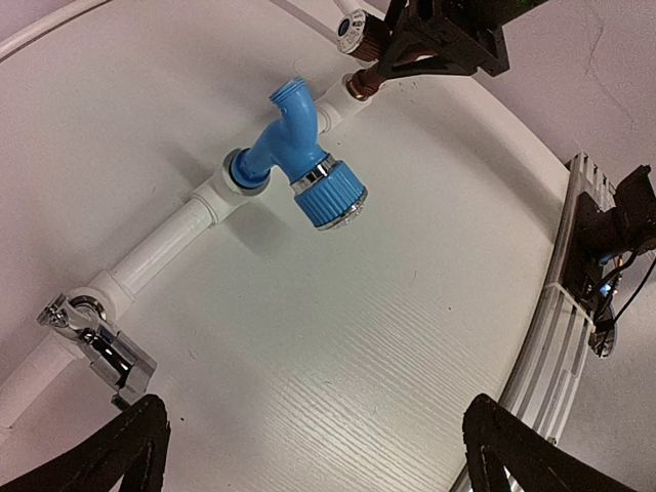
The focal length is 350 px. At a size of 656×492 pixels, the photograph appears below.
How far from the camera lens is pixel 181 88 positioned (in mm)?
328

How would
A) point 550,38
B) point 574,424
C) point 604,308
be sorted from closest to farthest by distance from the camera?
point 574,424, point 604,308, point 550,38

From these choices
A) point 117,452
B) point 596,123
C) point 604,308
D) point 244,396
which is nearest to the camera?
point 117,452

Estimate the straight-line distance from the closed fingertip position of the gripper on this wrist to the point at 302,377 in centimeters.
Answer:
16.9

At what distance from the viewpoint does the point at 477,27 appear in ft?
0.557

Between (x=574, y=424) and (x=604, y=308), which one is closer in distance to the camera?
(x=574, y=424)

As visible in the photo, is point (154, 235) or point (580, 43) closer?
point (154, 235)

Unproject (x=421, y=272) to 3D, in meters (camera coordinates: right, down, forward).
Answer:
(0.097, 0.030, 0.319)

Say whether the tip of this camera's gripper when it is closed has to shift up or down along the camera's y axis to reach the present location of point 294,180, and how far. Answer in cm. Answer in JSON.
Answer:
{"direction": "up", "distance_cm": 8.5}

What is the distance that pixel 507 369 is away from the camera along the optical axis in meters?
0.304

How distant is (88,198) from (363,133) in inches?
11.15

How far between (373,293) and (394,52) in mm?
195

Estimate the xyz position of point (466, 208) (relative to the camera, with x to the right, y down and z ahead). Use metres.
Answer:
(0.166, -0.035, 0.368)

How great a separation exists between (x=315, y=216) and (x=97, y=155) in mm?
227

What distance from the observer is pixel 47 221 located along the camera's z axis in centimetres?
23.9

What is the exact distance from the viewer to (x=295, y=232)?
0.983ft

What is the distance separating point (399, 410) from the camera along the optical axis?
0.261 m

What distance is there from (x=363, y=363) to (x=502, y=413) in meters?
0.200

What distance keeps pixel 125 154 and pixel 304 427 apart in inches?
11.08

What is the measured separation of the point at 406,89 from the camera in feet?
1.386

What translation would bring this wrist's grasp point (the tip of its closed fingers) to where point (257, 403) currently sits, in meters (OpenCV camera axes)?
(-0.046, 0.069, 0.143)

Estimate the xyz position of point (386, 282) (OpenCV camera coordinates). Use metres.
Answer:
(0.060, 0.038, 0.305)

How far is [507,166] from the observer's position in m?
0.423

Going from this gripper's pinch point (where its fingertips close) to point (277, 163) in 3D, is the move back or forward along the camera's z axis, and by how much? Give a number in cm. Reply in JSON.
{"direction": "forward", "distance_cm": 10.3}

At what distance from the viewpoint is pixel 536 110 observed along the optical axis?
1.564ft

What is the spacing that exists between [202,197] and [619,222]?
0.469 m

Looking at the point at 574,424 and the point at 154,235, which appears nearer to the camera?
the point at 154,235
